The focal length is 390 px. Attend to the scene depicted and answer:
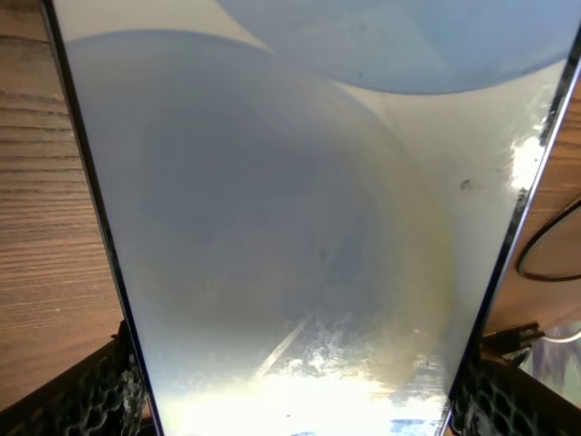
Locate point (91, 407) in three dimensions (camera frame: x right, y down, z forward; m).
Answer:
(-0.036, 0.034, 0.072)

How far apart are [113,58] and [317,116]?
0.031 metres

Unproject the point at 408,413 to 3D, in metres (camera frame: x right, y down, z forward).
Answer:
(0.030, 0.050, 0.098)

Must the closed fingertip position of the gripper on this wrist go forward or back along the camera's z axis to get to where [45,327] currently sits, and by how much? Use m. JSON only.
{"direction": "forward", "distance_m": 0.097}

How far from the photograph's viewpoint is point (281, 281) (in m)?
0.078

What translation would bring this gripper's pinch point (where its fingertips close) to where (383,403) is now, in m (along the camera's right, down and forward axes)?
(0.020, 0.012, 0.002)

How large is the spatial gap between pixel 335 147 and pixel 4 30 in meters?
0.078

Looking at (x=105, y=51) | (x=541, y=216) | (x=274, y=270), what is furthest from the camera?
(x=541, y=216)

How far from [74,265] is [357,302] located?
0.415 feet

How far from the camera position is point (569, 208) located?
24.4 centimetres

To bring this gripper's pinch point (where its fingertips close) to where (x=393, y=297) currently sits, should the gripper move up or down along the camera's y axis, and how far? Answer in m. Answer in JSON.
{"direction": "up", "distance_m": 0.017}

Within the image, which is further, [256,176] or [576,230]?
[576,230]

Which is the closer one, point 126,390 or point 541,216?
point 126,390

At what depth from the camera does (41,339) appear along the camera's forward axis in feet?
0.654

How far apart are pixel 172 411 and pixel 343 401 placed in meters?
0.041

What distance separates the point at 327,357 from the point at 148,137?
6.0 centimetres

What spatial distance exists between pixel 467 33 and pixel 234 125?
0.125 ft

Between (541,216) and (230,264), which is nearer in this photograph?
(230,264)

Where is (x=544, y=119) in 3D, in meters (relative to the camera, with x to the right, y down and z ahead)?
(0.042, -0.016, 0.063)

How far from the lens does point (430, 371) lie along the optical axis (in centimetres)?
9.1

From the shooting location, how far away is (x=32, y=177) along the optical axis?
0.394 ft

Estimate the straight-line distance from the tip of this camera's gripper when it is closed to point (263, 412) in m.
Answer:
0.017

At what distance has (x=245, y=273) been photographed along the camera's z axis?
77mm

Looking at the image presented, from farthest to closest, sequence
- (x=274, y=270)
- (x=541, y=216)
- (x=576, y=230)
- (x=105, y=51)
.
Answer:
(x=576, y=230)
(x=541, y=216)
(x=274, y=270)
(x=105, y=51)

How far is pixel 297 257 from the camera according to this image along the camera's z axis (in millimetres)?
76

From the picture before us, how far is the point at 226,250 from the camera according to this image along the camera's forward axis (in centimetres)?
7.4

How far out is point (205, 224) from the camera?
7.2 cm
